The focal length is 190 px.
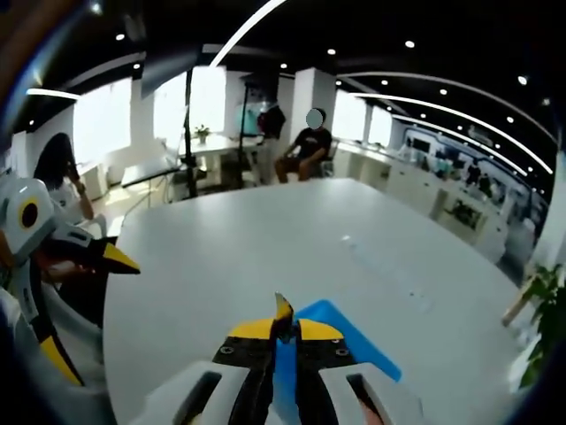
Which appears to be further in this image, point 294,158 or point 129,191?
point 129,191

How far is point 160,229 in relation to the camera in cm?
45.6

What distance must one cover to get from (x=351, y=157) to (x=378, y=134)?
312.2 centimetres

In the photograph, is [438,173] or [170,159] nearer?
[170,159]

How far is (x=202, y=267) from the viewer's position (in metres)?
0.358

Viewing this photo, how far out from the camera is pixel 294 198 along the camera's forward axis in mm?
708

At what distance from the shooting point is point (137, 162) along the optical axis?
2.741 meters

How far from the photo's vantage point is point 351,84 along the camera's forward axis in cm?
314.2

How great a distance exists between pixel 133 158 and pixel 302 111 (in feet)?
11.526

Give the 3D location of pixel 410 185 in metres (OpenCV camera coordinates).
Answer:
(1.562, -0.514, 1.913)

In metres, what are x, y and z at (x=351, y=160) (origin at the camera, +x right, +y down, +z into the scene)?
(1.012, -1.007, 2.607)

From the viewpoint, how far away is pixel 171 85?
235.4 centimetres

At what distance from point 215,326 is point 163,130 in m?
3.970

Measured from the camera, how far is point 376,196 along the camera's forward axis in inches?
33.45

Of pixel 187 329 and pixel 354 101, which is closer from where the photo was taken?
pixel 187 329

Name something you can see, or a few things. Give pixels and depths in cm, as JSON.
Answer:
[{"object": "person", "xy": [305, 146], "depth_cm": 203.6}]

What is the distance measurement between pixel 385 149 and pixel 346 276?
466.8 cm

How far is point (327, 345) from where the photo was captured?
0.070m
